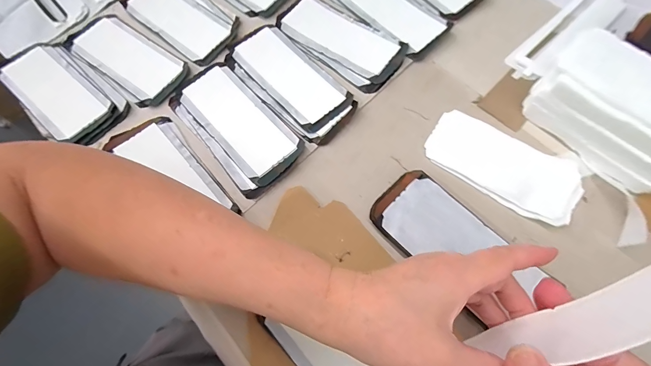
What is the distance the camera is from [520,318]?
21.4 cm

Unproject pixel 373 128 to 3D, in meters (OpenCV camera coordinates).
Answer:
(0.055, -0.061, 0.362)

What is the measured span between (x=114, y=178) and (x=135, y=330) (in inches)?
18.96

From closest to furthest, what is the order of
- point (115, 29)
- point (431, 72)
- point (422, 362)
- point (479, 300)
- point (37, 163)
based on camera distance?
point (422, 362)
point (37, 163)
point (479, 300)
point (431, 72)
point (115, 29)

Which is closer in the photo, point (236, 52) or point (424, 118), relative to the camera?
point (424, 118)

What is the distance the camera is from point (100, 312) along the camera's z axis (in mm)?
526

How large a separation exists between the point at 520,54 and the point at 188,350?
0.555m

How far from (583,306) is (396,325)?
113 mm

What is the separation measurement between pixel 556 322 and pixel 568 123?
0.735 ft

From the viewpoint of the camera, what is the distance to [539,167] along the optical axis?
33.2 cm

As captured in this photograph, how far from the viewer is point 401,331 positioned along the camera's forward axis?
171 mm

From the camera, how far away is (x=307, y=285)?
0.187 m

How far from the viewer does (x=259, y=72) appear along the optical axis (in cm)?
39.6

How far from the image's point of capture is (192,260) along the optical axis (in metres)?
0.190

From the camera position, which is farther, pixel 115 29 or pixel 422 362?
pixel 115 29

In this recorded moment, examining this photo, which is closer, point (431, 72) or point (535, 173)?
point (535, 173)

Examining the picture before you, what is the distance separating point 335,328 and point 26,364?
1.846 feet

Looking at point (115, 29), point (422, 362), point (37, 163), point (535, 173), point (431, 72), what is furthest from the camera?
point (115, 29)

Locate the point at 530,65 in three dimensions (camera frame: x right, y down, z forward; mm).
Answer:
(243, -140, 380)

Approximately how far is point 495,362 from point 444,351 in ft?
0.110

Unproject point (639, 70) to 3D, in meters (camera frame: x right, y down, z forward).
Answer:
(0.296, -0.106, 0.302)

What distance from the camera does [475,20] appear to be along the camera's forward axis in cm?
41.1

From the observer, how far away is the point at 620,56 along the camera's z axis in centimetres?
30.8
